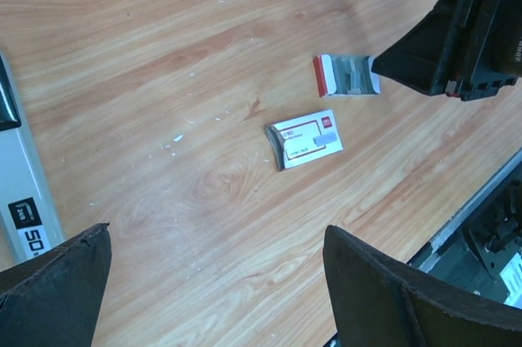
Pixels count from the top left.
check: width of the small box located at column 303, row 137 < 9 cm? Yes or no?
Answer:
yes
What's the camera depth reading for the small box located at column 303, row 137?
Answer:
33.3 cm
